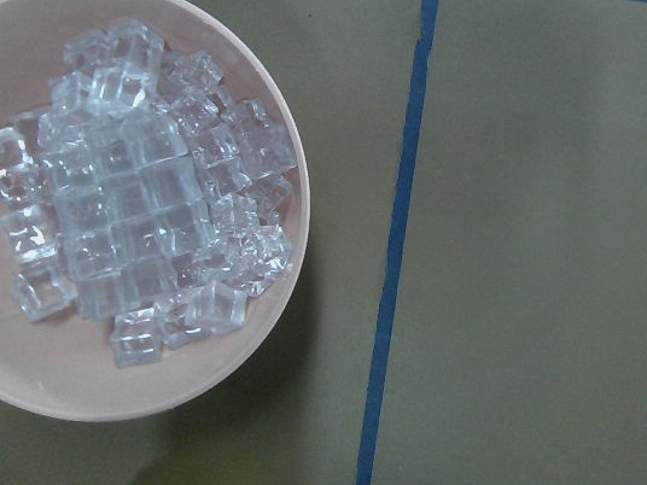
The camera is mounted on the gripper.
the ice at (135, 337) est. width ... 0.027 meters
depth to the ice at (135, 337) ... 0.302 meters
